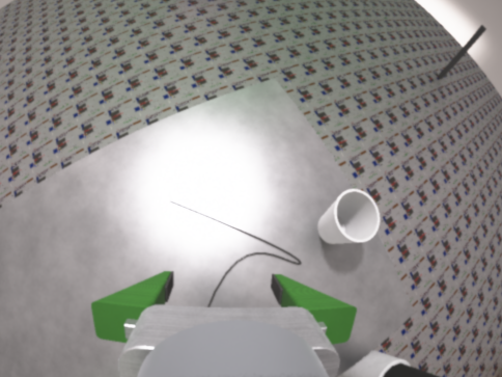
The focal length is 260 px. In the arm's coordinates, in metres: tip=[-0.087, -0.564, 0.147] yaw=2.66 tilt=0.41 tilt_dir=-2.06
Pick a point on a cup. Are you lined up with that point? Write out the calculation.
Cup: at (351, 219)
Where the gripper would land: (216, 281)
Error right in the picture: about 0.223 m
Error up in the picture: about 0.097 m
Picture right, in the arm's axes = (cos(yaw), sin(yaw)) = (cos(2.66), sin(2.66)) = (-0.886, 0.463)
Picture up, in the arm's axes = (-sin(yaw), cos(yaw)) = (-0.463, -0.886)
Move = error right * picture right + error up * picture up = 0.223 * (-0.886, 0.463) + 0.097 * (-0.463, -0.886) = (-0.242, 0.017) m
Target = tip + move = (-0.087, -0.564) + (-0.242, 0.017) = (-0.329, -0.547) m
Length of the move = sqrt((-0.242)^2 + 0.017^2) = 0.243 m
Lined up (within 0.02 m)? 0.243 >= 0.02, so no
